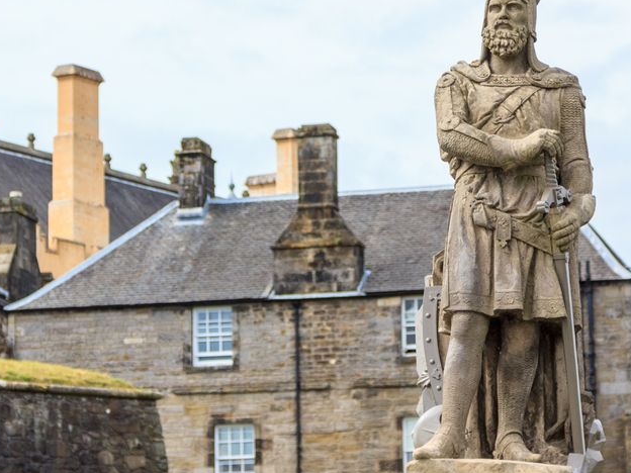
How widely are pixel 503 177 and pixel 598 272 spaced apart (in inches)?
1277

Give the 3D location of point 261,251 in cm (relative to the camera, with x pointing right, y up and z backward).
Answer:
(-107, -29, -4616)

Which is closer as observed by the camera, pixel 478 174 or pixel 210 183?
pixel 478 174

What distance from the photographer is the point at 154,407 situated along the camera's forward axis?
123ft

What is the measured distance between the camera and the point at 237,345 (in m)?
44.6

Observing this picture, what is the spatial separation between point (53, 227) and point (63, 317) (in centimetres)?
1328

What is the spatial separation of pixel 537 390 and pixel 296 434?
32826mm

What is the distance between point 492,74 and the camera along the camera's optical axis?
1159 centimetres

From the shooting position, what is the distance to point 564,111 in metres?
11.6

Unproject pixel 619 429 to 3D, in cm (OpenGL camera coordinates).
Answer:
(566, -359, -4337)

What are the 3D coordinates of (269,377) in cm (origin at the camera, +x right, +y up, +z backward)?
(-88, -269, -4431)

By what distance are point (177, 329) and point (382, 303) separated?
13.2 feet

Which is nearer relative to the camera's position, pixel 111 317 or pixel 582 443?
pixel 582 443

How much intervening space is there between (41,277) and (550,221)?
127 ft

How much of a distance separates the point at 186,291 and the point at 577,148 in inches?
1325

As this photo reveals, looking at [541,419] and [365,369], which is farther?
[365,369]

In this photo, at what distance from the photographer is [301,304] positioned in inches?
1756

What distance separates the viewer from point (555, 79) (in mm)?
11546

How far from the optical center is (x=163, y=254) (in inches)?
1827

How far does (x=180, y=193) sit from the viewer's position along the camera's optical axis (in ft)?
158

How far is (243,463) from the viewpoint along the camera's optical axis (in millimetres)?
44046
